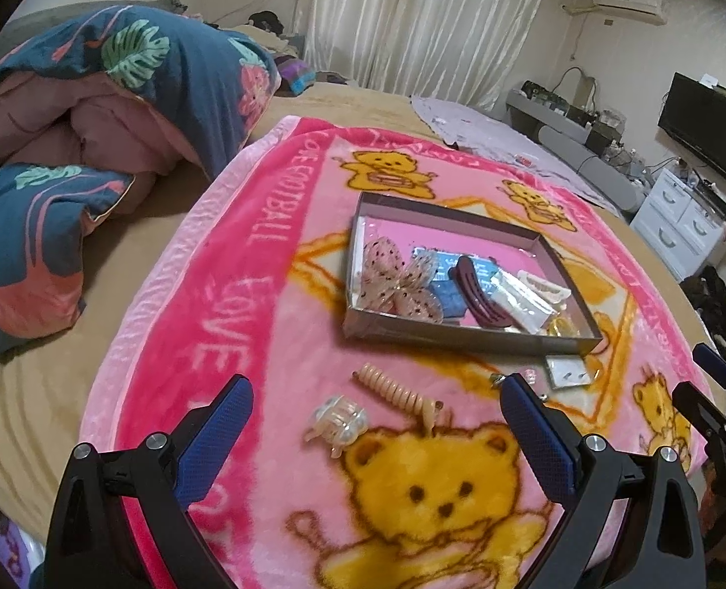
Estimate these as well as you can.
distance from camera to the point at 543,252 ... 42.3 centimeters
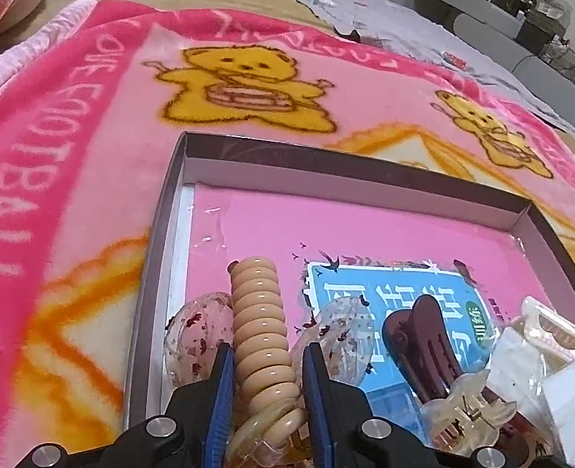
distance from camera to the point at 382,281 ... 22.0 centimeters
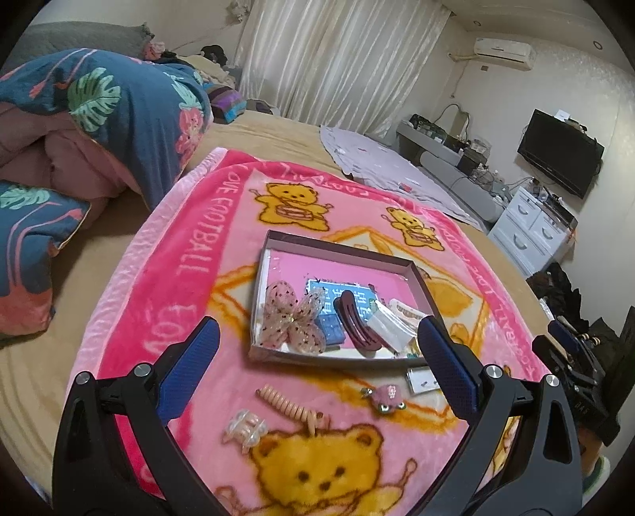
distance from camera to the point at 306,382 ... 26.2 centimeters
